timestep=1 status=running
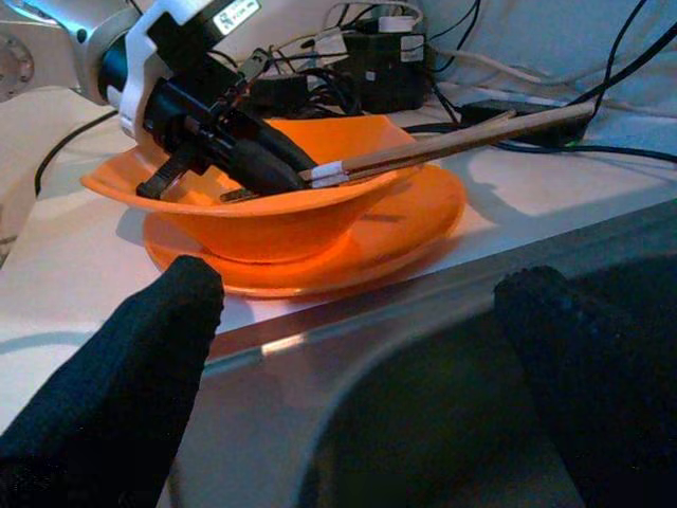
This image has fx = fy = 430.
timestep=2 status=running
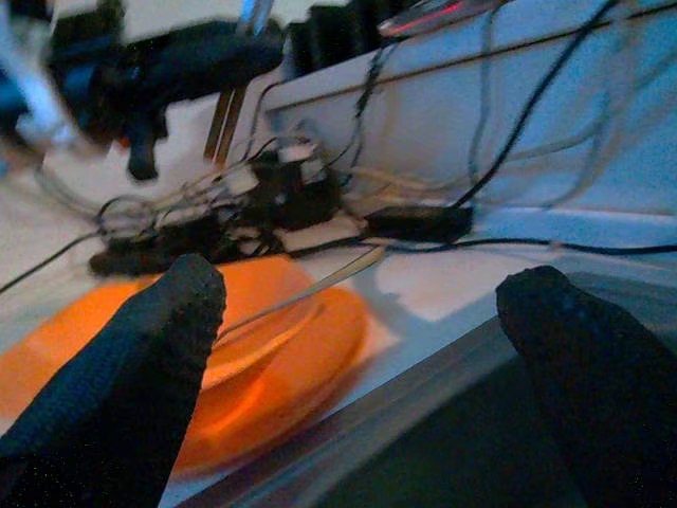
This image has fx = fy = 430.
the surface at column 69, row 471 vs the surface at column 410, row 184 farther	the surface at column 410, row 184
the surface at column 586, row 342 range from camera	0.071 metres
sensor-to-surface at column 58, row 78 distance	0.199 metres
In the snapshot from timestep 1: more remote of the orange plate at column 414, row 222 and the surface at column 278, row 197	the orange plate at column 414, row 222
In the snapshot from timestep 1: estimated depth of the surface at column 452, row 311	0.215 metres
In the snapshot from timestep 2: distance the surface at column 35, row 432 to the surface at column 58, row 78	0.203 metres
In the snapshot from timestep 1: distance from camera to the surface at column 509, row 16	0.501 metres
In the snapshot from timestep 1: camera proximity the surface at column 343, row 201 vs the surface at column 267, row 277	the surface at column 343, row 201
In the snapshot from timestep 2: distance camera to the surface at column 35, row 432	0.052 metres
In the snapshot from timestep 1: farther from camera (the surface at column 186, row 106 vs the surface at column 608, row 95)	the surface at column 608, row 95
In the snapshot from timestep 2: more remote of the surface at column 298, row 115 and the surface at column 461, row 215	the surface at column 298, row 115
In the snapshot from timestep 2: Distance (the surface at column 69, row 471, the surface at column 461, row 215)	0.470 metres
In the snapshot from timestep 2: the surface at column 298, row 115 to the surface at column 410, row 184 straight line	0.302 metres
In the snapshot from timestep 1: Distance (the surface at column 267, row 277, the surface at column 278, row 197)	0.061 metres
